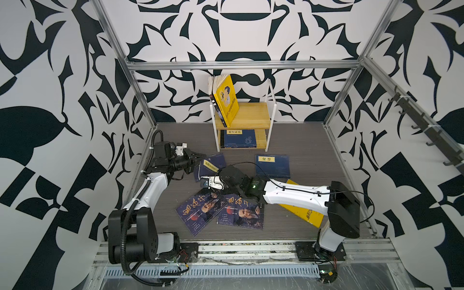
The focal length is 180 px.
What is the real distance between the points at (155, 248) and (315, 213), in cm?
69.9
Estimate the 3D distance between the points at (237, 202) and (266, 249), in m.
0.229
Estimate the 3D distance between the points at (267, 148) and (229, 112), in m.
0.317
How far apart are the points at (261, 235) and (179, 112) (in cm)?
88.1
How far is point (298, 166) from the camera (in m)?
1.038
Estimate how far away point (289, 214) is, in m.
0.861
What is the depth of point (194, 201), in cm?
87.8
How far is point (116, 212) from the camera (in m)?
0.435
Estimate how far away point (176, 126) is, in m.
1.289
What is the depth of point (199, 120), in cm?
126.9
